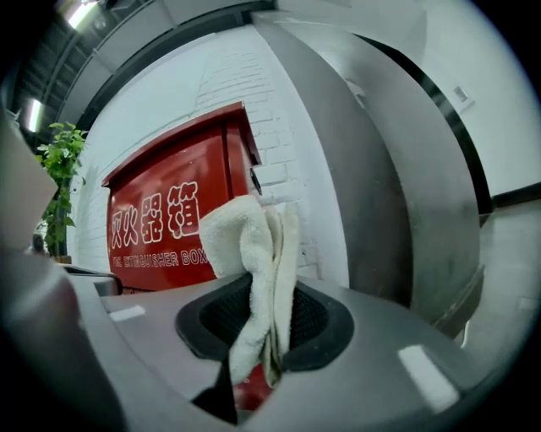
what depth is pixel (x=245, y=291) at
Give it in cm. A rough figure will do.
8 cm.
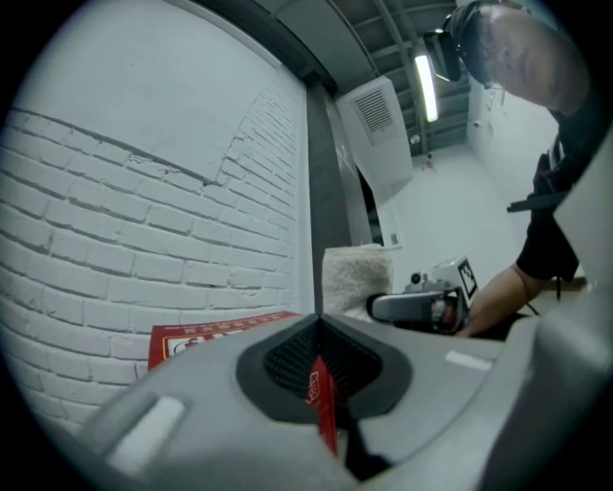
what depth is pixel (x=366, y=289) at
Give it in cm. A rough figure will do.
13 cm.
